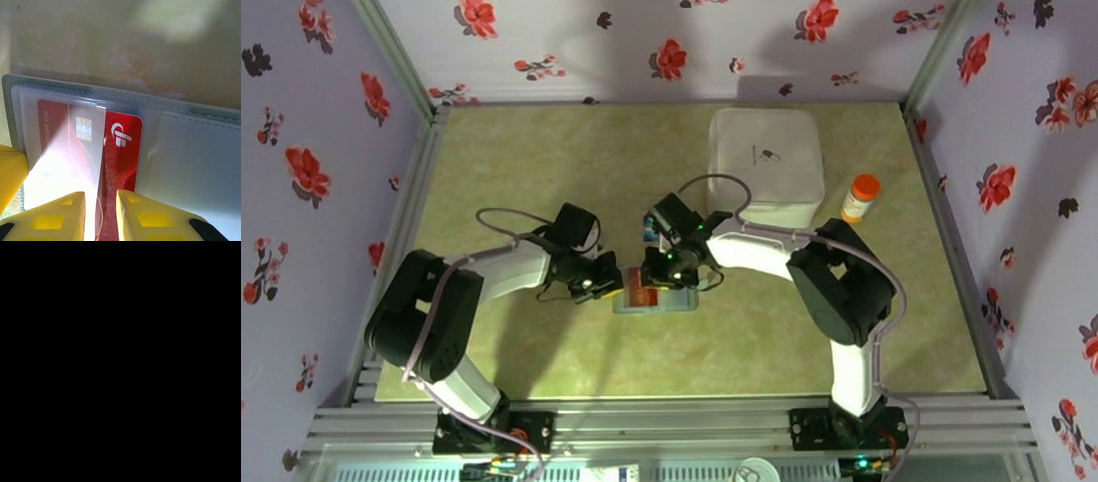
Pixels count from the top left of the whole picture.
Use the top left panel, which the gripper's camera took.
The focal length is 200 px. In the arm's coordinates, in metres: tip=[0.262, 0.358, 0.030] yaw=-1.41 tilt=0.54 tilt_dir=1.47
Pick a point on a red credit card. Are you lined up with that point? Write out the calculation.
Red credit card: pixel (122, 148)
Spot straight below the gripper: (106, 193)
Offset right in the image ≈ 0.008 m
Offset up in the image ≈ 0.026 m
Image right, in the arm's axes = (cos(yaw), sin(yaw)) = (cos(-1.41), sin(-1.41)) = (0.160, -0.987)
Image up, in the arm's axes = (-sin(yaw), cos(yaw)) = (0.987, 0.160)
Move = offset right × image right + offset up × image up = 0.008 × (0.160, -0.987) + 0.026 × (0.987, 0.160) = (0.027, -0.004) m
New position = tip + move = (0.262, 0.358) + (0.027, -0.004) = (0.289, 0.354) m
Distance to move = √(0.027² + (-0.004)²) = 0.027 m
Lined up (within 0.02 m)? 0.027 ≥ 0.02, so no
